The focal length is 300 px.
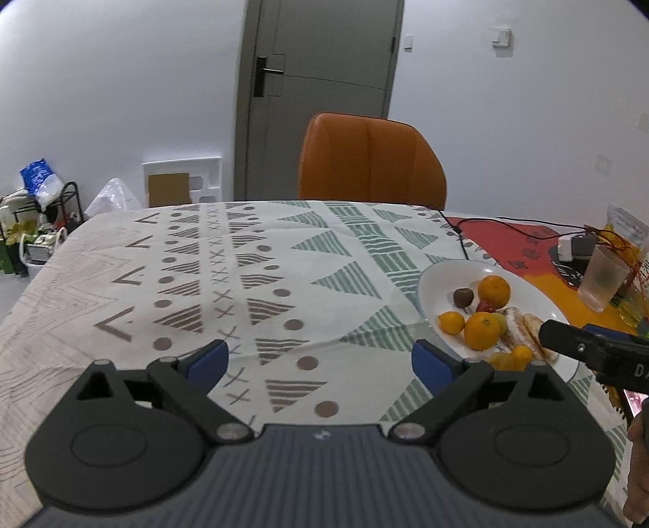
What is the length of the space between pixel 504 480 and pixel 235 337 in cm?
25.0

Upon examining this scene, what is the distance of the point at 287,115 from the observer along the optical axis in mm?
1505

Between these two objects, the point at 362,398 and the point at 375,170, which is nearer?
the point at 362,398

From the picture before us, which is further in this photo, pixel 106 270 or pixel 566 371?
pixel 106 270

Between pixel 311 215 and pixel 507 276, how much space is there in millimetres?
315

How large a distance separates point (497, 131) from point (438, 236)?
774 mm

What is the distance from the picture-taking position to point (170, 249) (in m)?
0.366

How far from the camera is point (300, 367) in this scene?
0.799 ft

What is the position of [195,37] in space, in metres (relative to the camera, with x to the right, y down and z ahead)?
(-0.657, -1.216, 1.113)

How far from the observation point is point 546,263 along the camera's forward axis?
1.641 feet

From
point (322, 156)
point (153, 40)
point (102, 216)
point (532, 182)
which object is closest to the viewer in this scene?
point (102, 216)

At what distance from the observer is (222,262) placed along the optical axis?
350mm

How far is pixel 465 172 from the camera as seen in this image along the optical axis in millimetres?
1124

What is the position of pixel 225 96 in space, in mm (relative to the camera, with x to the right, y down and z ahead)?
(-514, -928, 1353)

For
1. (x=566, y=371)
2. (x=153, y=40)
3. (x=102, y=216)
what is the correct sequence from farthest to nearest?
(x=153, y=40) > (x=102, y=216) > (x=566, y=371)

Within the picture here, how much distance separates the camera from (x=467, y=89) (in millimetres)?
1001

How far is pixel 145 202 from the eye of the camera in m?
1.502

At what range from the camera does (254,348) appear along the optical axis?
0.254 metres

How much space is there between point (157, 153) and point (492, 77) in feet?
5.474

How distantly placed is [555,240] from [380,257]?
59.3cm

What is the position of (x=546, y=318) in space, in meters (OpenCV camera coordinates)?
(0.276, 0.058, 0.293)

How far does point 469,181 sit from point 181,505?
4.301ft

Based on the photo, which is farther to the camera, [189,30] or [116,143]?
[116,143]
